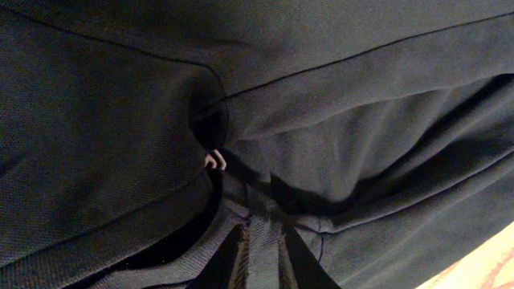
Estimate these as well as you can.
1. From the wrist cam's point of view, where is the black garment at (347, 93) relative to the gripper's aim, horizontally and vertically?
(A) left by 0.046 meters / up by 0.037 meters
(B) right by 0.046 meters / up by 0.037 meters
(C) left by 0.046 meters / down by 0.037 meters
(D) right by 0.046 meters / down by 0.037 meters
B
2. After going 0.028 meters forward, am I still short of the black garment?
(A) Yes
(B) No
A
